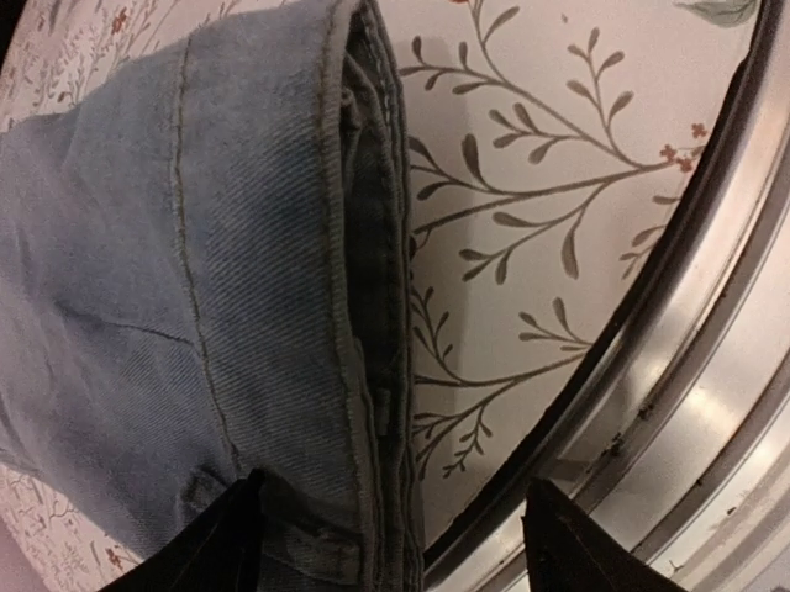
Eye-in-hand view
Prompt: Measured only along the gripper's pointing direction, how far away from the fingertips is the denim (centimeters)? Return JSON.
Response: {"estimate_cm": 1.5}

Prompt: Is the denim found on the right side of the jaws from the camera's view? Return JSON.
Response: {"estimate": false}

